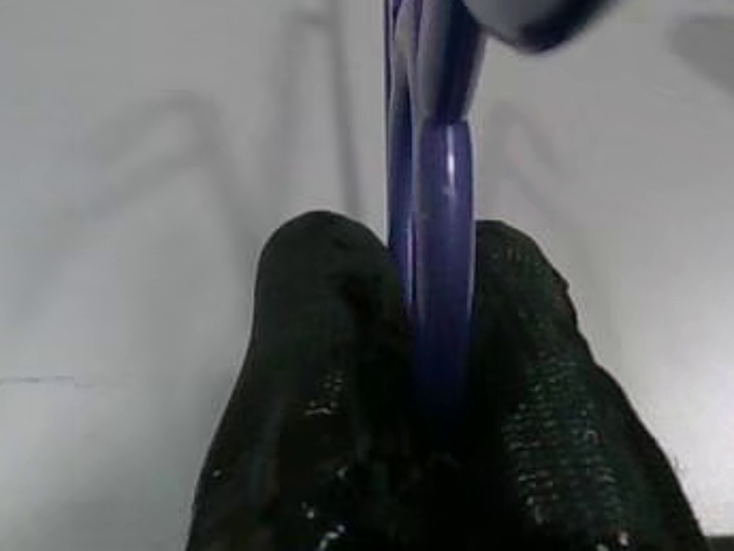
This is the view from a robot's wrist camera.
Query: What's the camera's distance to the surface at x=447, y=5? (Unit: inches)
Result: Estimated at 2.5 in.
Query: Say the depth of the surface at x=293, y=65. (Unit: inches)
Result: The surface at x=293, y=65 sits about 10.5 in away.
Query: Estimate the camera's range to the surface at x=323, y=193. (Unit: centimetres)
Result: It's roughly 22.7 cm from the lens.
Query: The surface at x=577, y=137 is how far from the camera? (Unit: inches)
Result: 10.1 in, roughly.
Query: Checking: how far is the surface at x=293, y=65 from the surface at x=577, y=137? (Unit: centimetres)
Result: Estimated: 8.9 cm.
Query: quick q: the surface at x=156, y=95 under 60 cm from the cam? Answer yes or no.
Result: Yes.
